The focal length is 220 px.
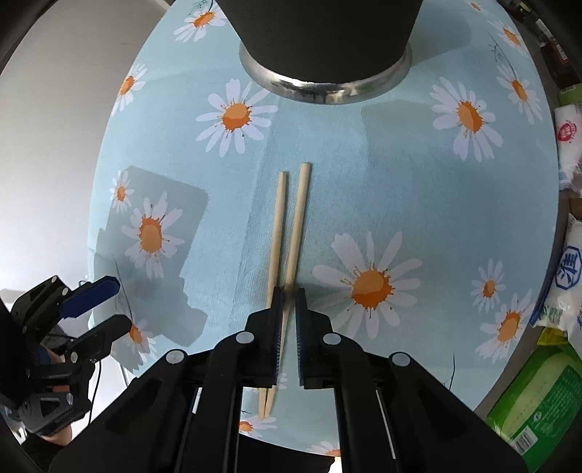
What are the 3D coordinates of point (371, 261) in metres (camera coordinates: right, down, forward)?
(0.046, 0.011, 0.117)

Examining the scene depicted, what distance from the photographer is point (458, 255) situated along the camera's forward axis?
106mm

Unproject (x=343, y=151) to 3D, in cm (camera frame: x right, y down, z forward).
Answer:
(3.0, -4.9, 11.3)

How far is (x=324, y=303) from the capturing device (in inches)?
4.94

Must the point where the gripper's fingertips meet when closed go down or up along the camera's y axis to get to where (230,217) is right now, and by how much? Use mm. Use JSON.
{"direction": "up", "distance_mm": 51}

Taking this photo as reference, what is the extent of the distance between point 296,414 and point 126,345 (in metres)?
0.18

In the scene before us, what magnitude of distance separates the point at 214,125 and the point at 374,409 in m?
0.16

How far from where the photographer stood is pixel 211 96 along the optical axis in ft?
0.40

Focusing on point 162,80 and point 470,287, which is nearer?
point 470,287

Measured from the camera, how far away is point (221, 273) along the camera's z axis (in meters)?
0.14

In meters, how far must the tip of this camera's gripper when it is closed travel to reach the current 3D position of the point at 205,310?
0.06

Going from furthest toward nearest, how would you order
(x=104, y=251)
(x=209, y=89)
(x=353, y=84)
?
(x=104, y=251) → (x=209, y=89) → (x=353, y=84)

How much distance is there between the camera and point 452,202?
0.10m

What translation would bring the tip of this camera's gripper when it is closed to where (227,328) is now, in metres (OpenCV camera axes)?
(-0.042, 0.022, 0.011)

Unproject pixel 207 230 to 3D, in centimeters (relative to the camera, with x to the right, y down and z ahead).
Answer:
(-5.1, -0.7, 13.3)

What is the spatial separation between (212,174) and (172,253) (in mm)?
61

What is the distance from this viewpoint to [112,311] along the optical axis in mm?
168

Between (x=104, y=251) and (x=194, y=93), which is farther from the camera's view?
(x=104, y=251)

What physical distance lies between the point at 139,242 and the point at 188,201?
5.9 cm

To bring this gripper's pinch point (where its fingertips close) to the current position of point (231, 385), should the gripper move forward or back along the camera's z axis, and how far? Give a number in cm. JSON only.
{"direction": "back", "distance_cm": 7.5}

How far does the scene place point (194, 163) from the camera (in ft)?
0.43

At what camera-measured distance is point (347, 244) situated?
11.9cm

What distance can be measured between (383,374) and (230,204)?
0.384 feet

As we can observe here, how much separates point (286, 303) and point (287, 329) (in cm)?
1.9

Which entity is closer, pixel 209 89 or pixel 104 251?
pixel 209 89

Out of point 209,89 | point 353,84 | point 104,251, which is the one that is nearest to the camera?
point 353,84

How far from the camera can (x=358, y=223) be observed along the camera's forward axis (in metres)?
0.12
